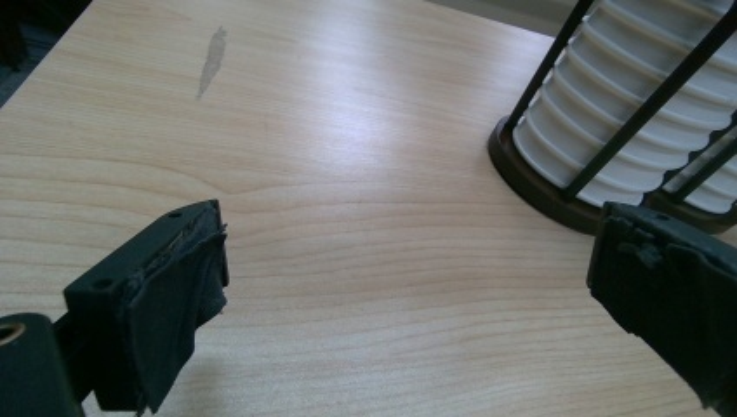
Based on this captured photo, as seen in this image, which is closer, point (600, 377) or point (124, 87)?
point (600, 377)

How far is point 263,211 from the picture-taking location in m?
0.159

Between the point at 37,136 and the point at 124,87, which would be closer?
the point at 37,136

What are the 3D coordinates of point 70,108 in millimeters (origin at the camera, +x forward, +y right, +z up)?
(167, -133, 45)

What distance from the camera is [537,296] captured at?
170mm

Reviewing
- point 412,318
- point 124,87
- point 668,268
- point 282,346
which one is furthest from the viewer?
point 124,87

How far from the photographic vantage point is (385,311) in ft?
0.465

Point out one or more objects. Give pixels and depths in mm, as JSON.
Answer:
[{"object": "cups", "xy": [598, 131], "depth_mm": 188}]

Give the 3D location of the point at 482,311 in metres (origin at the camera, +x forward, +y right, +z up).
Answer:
(0.155, 0.047, -0.042)

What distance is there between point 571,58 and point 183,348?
0.707ft

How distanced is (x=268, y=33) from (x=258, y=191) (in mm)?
165

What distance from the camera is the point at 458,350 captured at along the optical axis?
0.139 meters

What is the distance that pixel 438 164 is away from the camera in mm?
221

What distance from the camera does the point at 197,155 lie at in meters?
0.170

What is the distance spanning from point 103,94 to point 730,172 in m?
0.356

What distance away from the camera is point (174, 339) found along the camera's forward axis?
0.235ft

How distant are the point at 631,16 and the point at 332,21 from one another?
0.234 metres

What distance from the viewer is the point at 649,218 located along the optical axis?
0.260ft
